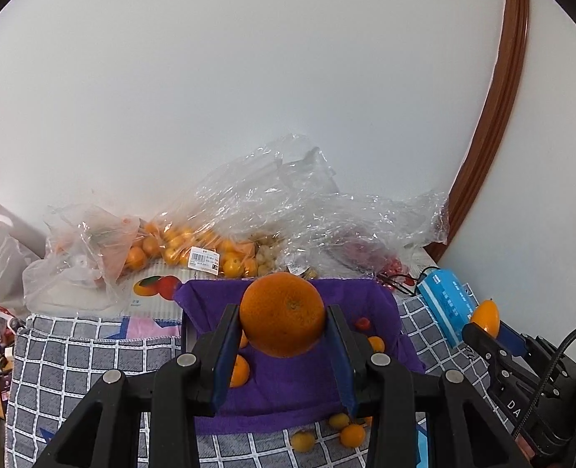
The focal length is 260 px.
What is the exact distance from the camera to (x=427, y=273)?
0.55 metres

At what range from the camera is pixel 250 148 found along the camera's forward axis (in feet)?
1.37

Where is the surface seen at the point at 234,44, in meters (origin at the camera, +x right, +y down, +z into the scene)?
(-0.079, -0.289, 0.302)

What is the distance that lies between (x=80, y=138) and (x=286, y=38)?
374mm

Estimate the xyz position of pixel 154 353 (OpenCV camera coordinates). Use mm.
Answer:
(-175, 154, 275)

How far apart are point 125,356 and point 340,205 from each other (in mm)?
381

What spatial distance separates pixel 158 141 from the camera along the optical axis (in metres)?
0.36

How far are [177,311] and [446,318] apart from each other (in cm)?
47.2

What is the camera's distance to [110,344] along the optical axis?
0.859 feet

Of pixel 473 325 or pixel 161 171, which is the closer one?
pixel 473 325

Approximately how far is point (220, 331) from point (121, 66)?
41.3 cm

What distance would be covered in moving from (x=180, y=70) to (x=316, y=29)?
0.22m

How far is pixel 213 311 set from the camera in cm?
35.0

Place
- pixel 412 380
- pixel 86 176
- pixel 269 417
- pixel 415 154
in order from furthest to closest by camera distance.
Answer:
pixel 415 154
pixel 86 176
pixel 269 417
pixel 412 380

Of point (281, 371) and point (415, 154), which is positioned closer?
point (281, 371)

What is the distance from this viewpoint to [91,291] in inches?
12.33

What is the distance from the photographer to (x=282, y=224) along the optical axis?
0.44m

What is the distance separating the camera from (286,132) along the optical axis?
1.369 feet

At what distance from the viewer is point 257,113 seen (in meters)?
0.38

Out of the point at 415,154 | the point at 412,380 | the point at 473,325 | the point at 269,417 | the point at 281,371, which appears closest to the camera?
the point at 412,380

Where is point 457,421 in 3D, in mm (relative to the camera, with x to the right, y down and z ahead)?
(45, 48, 42)

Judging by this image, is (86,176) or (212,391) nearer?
(212,391)

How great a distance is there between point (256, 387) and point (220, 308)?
13.1 cm
